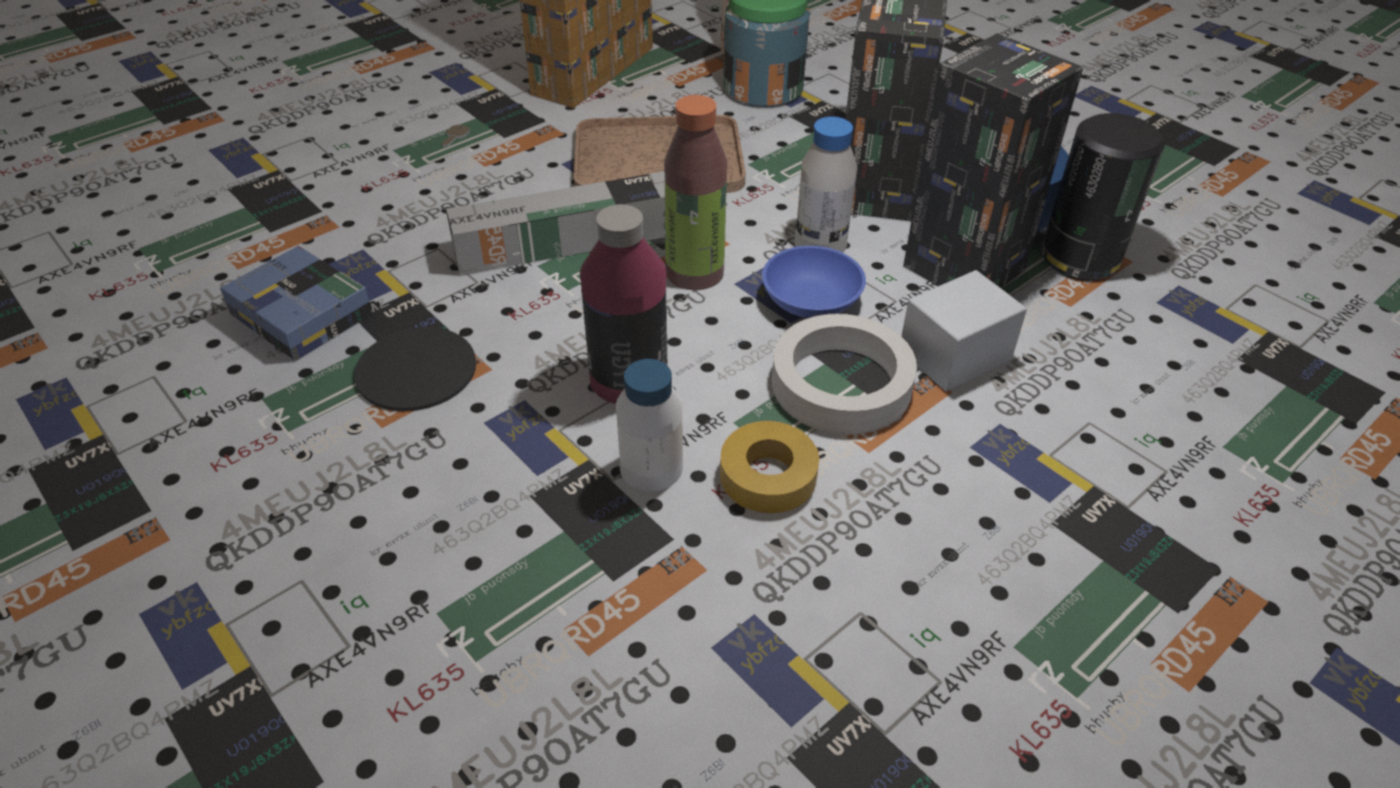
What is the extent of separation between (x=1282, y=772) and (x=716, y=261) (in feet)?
1.685

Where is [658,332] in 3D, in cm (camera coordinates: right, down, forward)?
(-2.9, -4.3, 71.0)

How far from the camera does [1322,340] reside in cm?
80.0

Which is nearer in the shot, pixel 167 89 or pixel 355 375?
pixel 355 375

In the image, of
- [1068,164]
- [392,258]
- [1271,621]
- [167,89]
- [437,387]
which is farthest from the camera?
[167,89]

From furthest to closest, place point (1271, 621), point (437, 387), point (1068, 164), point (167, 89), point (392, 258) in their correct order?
point (167, 89)
point (392, 258)
point (1068, 164)
point (437, 387)
point (1271, 621)

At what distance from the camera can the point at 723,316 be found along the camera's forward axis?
2.675 ft

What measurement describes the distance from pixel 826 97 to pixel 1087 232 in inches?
14.14

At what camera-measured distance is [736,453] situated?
0.684m

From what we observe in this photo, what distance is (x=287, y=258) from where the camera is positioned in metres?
0.819

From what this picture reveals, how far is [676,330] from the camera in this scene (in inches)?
31.60

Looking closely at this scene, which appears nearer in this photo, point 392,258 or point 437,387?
point 437,387

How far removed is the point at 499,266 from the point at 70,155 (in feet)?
1.541

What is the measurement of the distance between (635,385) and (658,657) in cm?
16.4

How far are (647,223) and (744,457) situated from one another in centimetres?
28.0

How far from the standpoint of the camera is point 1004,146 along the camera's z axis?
729 millimetres

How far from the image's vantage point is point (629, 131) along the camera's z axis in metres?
1.013

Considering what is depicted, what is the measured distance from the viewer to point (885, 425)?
0.728 meters

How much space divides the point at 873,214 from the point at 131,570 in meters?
0.640

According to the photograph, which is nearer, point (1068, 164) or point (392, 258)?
point (1068, 164)

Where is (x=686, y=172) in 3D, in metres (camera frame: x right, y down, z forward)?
(-0.010, -0.166, 0.763)

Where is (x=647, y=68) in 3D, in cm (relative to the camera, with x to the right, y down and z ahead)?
(-5.7, -35.5, 111.4)

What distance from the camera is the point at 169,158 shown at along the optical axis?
977mm
